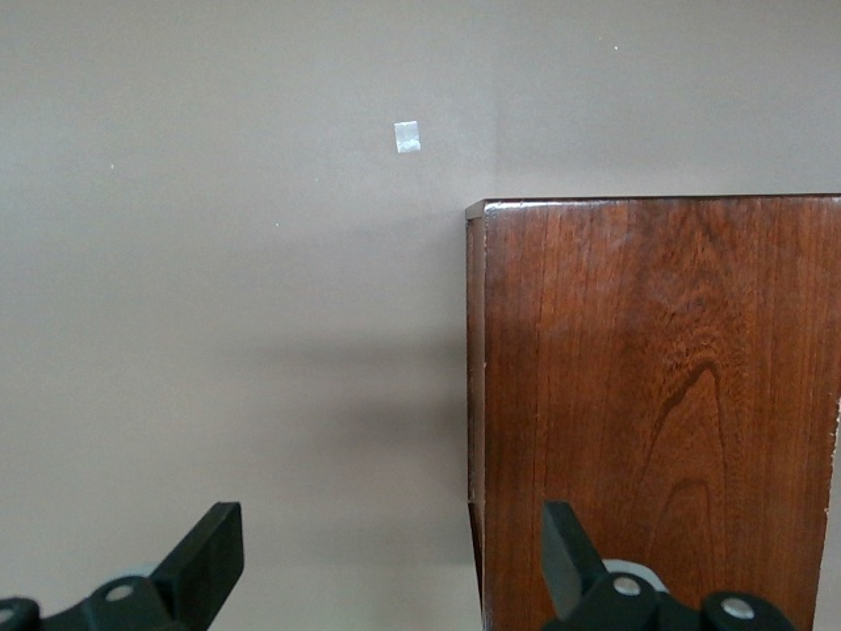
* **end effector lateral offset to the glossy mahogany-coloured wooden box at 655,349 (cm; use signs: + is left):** -17
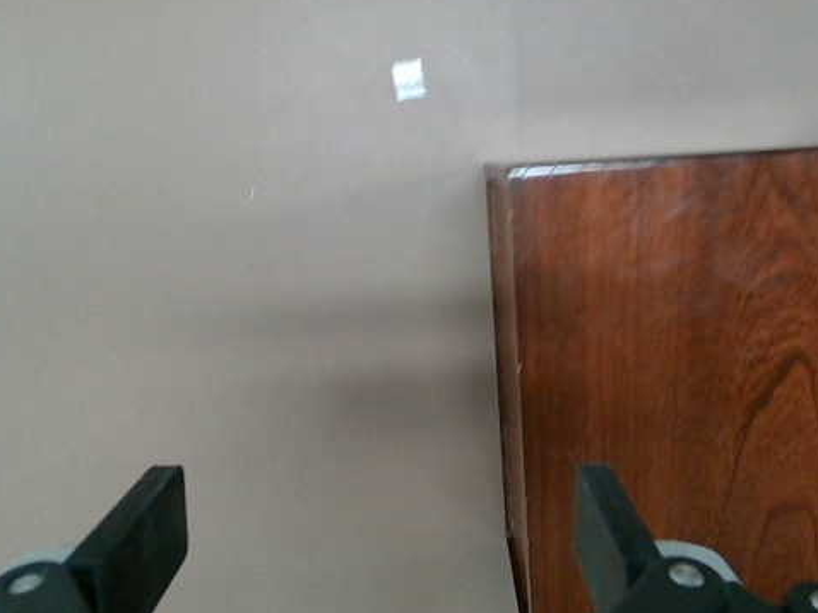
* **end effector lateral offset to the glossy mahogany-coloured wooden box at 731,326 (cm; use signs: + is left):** -18
